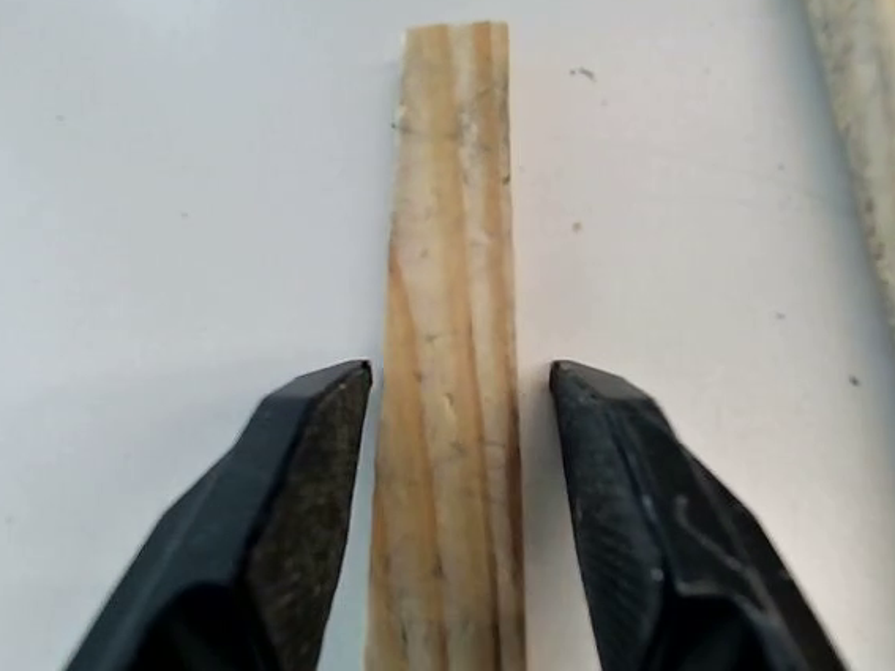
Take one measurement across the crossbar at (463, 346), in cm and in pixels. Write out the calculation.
Physical span ≈ 2.6 cm
Edges: (384, 346), (515, 346)
Apparent span = 515 - 384 = 131 px
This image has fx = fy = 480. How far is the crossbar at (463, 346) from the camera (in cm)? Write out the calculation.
Depth = focal length × physical span / apparent span = 480 × 2.6 / 131 = 9.5 cm
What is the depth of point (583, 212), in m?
0.106
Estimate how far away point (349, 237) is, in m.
0.107
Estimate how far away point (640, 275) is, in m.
0.102
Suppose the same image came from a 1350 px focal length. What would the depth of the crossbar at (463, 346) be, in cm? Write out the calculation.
Depth = focal length × physical span / apparent span = 1350 × 2.6 / 131 = 26.8 cm
